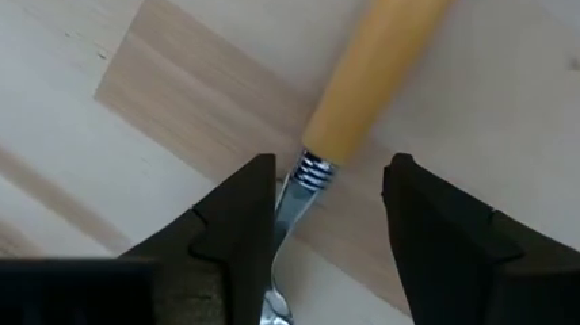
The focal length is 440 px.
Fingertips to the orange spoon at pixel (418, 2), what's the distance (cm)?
4.6 centimetres
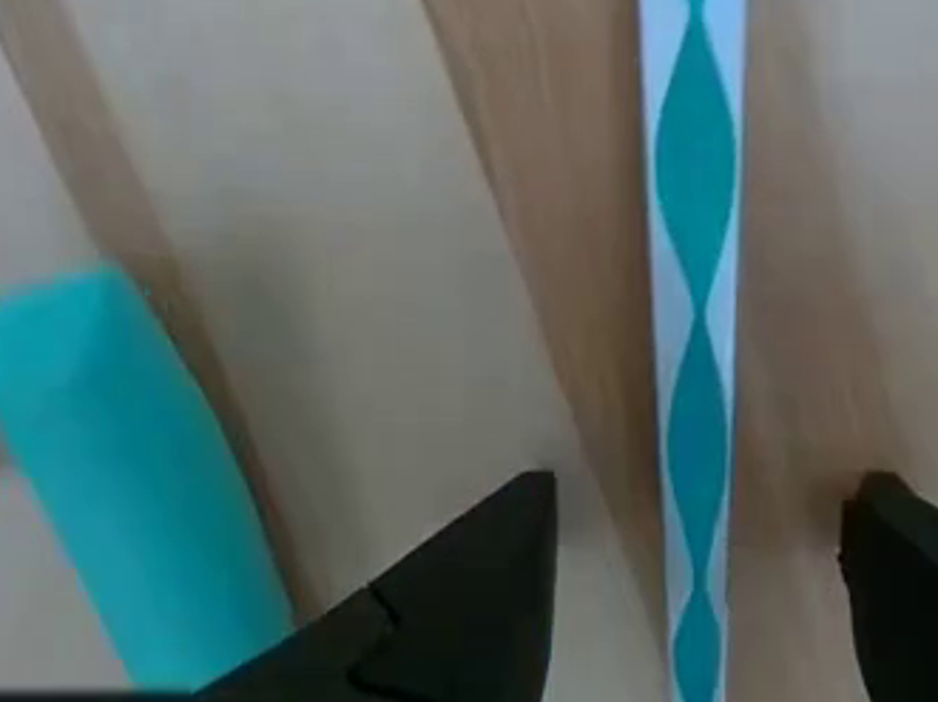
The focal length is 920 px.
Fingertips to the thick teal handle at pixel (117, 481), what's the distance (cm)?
6.4 centimetres
